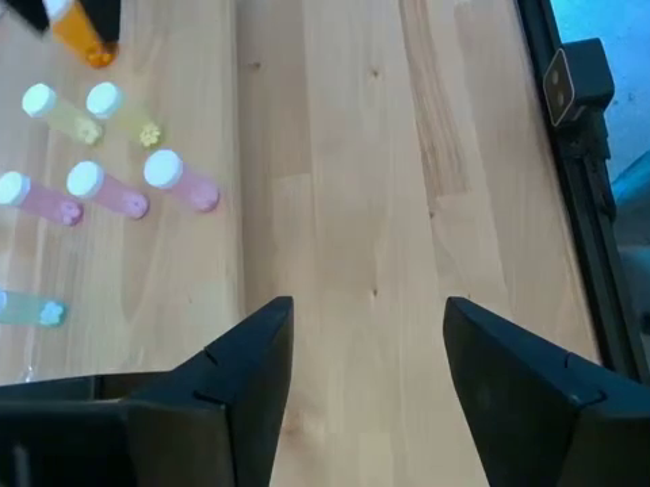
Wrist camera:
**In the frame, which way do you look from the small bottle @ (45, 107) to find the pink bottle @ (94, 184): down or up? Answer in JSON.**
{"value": "down"}

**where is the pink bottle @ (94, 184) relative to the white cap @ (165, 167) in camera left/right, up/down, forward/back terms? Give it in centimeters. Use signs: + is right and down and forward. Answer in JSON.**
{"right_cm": -5.7, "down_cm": 1.0, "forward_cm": 1.4}

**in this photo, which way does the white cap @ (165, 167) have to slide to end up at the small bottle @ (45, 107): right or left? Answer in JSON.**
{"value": "left"}

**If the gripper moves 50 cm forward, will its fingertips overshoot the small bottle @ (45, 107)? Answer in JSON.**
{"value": true}

